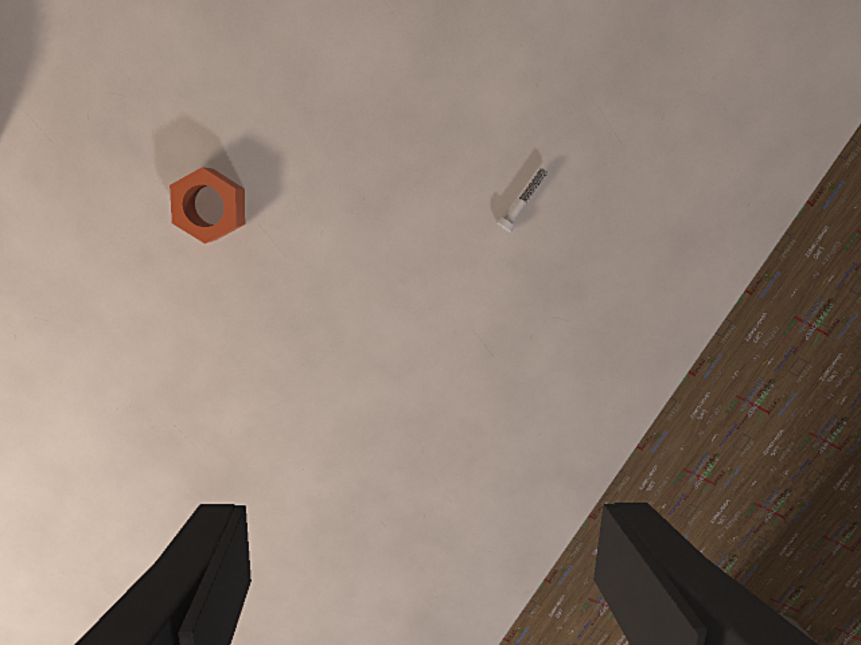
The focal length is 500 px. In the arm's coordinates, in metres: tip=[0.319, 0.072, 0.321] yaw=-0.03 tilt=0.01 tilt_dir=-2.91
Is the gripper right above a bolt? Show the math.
Bolt: pixel (522, 202)
Going straight down, the gripper lands at: (397, 301)
Gap right in the picture ≈ 0.076 m
Gap up in the picture ≈ 0.065 m
Picture right, in the arm's axes = (cos(yaw), sin(yaw)) = (cos(-0.03), sin(-0.03)) = (1.000, -0.030)
Picture up, in the arm's axes = (-sin(yaw), cos(yaw)) = (0.030, 1.000)
Move = gap right × picture right + gap up × picture up = 0.076 × (1.000, -0.030) + 0.065 × (0.030, 1.000) = (0.078, 0.063) m
New position = tip + move = (0.319, 0.072) + (0.078, 0.063) = (0.397, 0.135) m
Distance to move = √(0.078² + 0.063²) = 0.100 m
Lined up (within 0.02 m)? 0.100 ≥ 0.02, so no
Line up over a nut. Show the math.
Nut: pixel (189, 211)
Going straight down, the gripper lands at: (397, 301)
Gap right in the picture ≈ -0.128 m
Gap up in the picture ≈ 0.059 m
Picture right, in the arm's axes = (cos(yaw), sin(yaw)) = (cos(-0.03), sin(-0.03)) = (1.000, -0.030)
Picture up, in the arm's axes = (-sin(yaw), cos(yaw)) = (0.030, 1.000)
Move = gap right × picture right + gap up × picture up = -0.128 × (1.000, -0.030) + 0.059 × (0.030, 1.000) = (-0.126, 0.063) m
New position = tip + move = (0.319, 0.072) + (-0.126, 0.063) = (0.193, 0.135) m
Distance to move = √((-0.126)² + 0.063²) = 0.141 m
Lined up already (within 0.02 m)? 0.141 ≥ 0.02, so no
